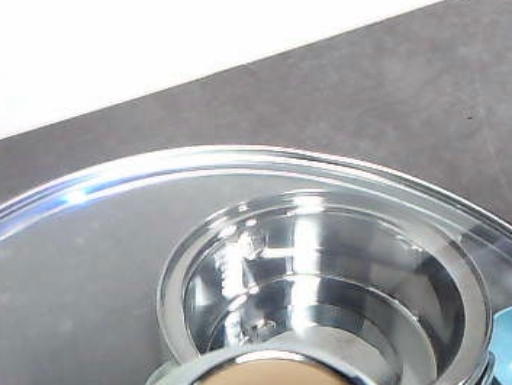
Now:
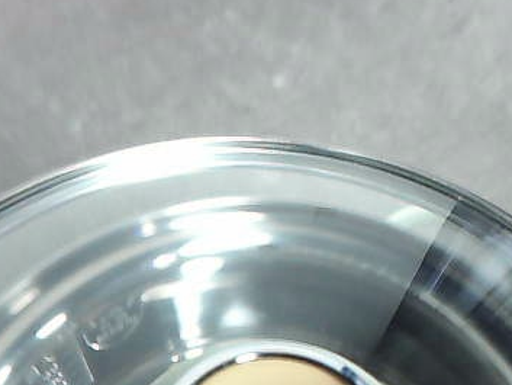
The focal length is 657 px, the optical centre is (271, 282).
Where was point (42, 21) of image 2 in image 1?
[207, 127]
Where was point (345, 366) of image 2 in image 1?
moved
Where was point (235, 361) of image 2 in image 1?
moved
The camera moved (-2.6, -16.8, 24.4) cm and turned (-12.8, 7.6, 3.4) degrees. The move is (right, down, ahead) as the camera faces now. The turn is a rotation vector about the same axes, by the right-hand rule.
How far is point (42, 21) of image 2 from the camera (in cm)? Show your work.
In image 1: (207, 127)
Lens distortion: small
With the camera's turn undone = (207, 127) rotated by (12.8, -7.6, -3.4) degrees = (93, -38)
Parallax in y = -38 − 21 = -59 px
Pixels from centre = -38 − 282 = -320 px
Depth = (focal length × move down − pixels from centre × move ahead) ÷ parallax = (657 × (-16.8) − (-320) × 24.4) ÷ (-59) = (-11037.6 − (-7808)) ÷ (-59) = -3229.6 ÷ (-59) = 54.7 cm
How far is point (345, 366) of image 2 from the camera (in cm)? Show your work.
In image 1: it moved, so can't triangulate
Depth by eye ≈ 11.1 cm
